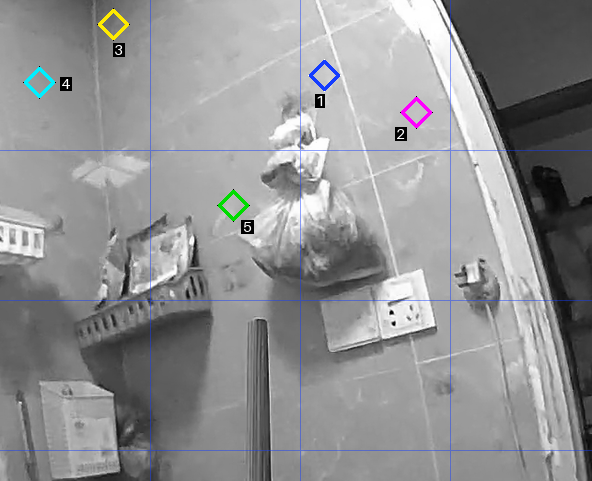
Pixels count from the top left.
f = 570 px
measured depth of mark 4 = 115.8 cm
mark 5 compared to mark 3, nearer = mark 5
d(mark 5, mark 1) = 28.7 cm
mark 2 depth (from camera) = 88.0 cm
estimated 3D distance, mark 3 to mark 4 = 29.7 cm
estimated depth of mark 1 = 98.1 cm
